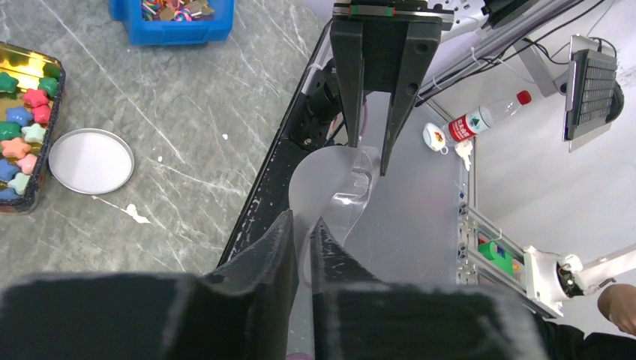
Operator: How far away does the spot at (445, 112) sit from the point where this was shot (cm)?
Robot: ~96.0 cm.
Operator: Depth-wise, the spot at (130, 265) or the spot at (457, 234): which comes first?
Robot: The spot at (130, 265).
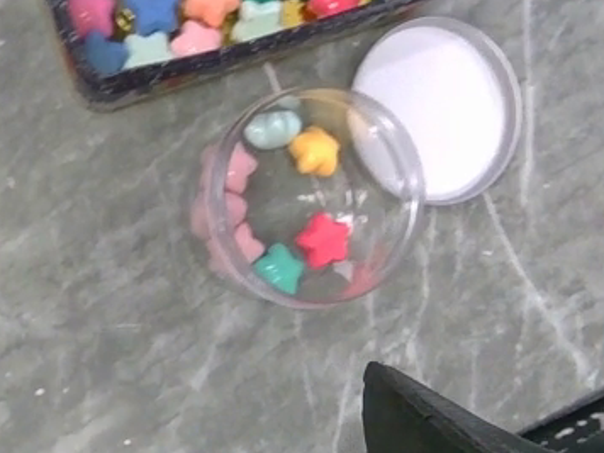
Operator: How far away does the spot at (36, 318) sit from the point where this was shot (cm)?
Robot: ~29.6 cm.
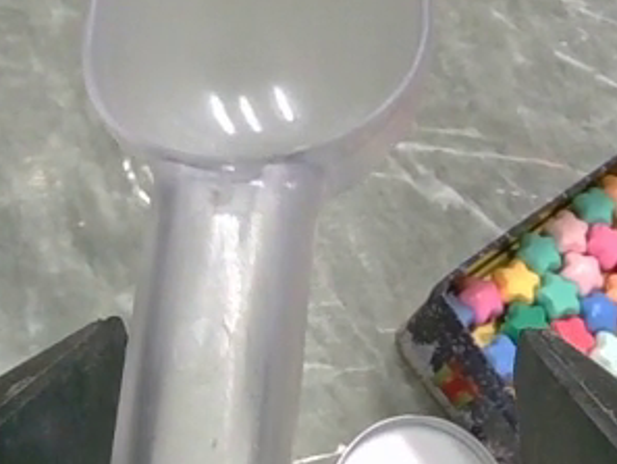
Operator: How far away does the spot at (206, 365) sit from the point where this was shot (cm)?
Robot: ~13.4 cm.
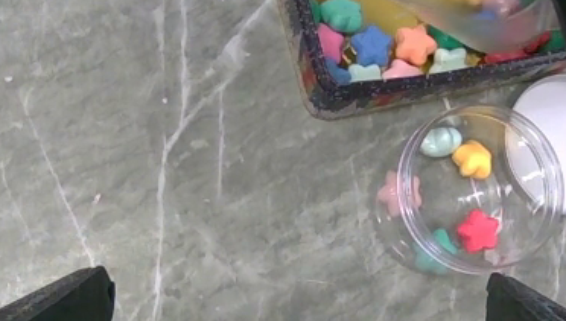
Operator: How far away does the spot at (35, 256) sit from the point where this was shot (cm)?
Robot: ~33.3 cm.
